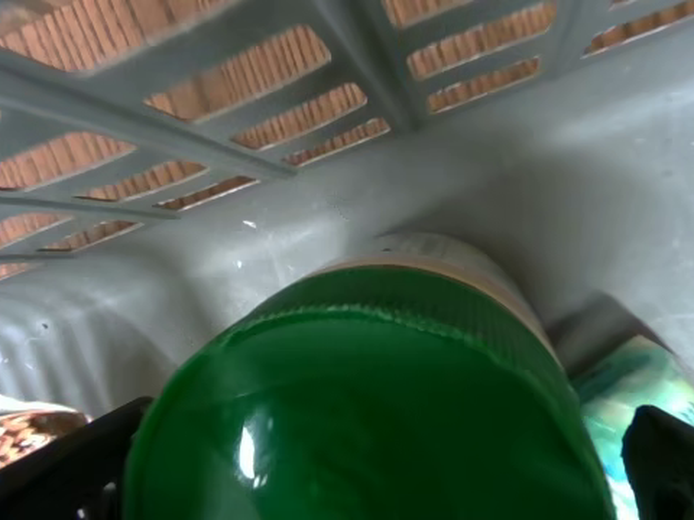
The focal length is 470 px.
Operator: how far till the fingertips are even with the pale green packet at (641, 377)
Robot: Approx. 1.1 in.
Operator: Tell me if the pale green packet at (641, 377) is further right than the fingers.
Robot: Yes.
